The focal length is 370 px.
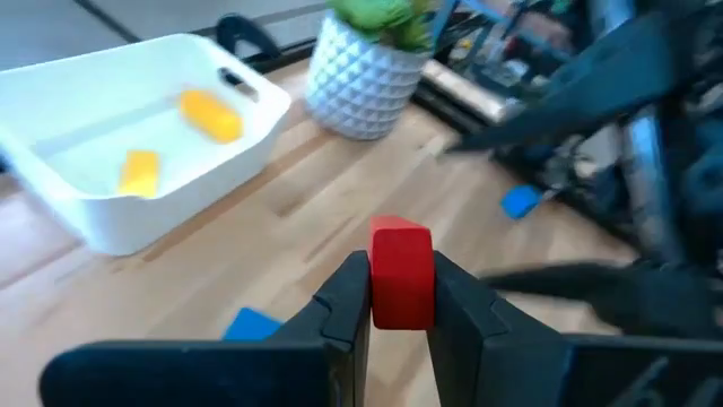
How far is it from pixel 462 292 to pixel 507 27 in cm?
162.3

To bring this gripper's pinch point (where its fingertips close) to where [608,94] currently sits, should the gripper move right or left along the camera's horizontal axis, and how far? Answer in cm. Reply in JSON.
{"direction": "right", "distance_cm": 8.7}

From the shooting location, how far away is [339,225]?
37.8cm

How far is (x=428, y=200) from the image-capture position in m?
0.451

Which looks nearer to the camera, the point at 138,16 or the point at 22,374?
the point at 22,374

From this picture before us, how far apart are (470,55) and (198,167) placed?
277.6 centimetres

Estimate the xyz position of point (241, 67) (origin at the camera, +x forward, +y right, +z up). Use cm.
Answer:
(36.3, -12.2, 13.9)

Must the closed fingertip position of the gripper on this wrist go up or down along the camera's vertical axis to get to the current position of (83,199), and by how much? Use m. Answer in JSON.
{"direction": "up", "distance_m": 0.024}

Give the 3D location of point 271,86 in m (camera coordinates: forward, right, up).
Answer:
(0.356, -0.090, 0.117)

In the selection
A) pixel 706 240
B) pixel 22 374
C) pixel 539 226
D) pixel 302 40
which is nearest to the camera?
pixel 706 240

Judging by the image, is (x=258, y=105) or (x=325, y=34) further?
(x=325, y=34)

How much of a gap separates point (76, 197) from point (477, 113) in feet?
1.825

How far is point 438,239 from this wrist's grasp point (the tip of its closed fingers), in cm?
31.3

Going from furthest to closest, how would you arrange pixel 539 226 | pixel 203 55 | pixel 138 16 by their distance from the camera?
pixel 138 16 → pixel 539 226 → pixel 203 55

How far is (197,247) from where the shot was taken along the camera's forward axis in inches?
12.25

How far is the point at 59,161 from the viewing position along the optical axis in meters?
0.318

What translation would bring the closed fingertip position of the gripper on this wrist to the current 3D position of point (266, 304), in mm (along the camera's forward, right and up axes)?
(190, -90, -61)

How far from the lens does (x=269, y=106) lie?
0.359 metres

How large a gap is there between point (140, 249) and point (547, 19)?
1.551m

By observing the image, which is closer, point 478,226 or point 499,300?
point 499,300

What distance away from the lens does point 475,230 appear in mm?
444

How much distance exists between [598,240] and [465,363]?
1.808 feet

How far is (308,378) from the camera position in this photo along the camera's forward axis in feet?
0.117

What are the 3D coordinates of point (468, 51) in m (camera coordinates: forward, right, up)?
(2.746, 0.787, 1.172)

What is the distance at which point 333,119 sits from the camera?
18.11 inches

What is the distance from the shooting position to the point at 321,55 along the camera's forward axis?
1.416 feet

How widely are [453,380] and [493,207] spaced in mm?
441
